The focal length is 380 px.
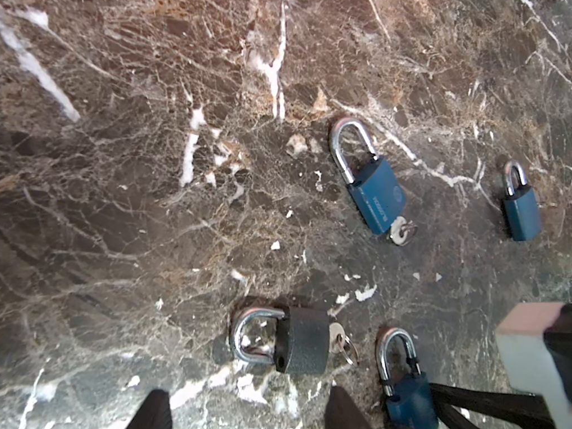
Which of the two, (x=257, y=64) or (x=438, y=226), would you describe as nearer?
(x=257, y=64)

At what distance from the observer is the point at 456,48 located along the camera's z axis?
0.36m

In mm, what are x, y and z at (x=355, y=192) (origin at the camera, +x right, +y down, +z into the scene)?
(42, -14, 248)

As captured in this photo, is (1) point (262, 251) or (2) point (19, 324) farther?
(1) point (262, 251)

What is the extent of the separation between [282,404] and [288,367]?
0.081 ft

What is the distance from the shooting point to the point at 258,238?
0.21 meters

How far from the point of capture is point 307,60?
0.24 meters

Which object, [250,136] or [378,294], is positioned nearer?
[250,136]

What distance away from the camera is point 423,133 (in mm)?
317

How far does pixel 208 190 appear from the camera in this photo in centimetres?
18.9

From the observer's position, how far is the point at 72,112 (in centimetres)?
14.9

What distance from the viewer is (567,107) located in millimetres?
536

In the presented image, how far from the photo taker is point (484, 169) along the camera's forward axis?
0.38 m

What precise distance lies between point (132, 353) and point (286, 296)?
88 mm

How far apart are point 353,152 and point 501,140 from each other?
0.738 feet

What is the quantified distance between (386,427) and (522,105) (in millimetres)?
365

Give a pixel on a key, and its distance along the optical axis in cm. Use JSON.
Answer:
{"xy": [402, 230], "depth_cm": 28.0}

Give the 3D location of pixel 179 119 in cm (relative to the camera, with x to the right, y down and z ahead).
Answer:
(-5.4, -4.4, 18.1)
